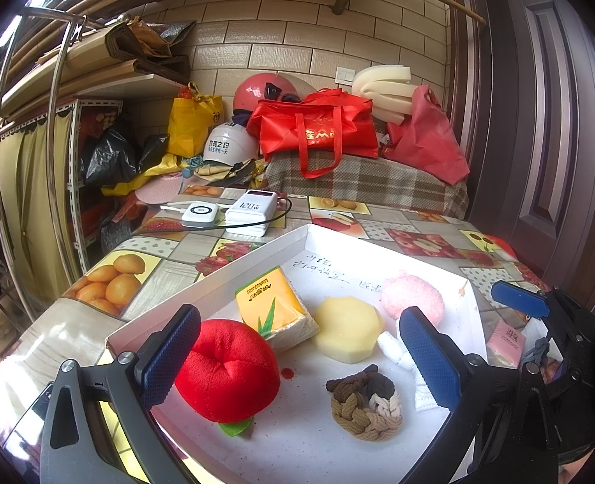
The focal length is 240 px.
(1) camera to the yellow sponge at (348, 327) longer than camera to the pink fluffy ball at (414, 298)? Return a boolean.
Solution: False
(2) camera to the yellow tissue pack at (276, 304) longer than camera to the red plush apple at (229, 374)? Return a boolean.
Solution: True
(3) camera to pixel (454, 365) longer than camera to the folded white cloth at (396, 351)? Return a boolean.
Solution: False
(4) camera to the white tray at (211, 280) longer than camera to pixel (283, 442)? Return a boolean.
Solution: True
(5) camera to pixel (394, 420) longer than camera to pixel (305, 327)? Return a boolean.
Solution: False
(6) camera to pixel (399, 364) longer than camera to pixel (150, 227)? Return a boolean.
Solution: False
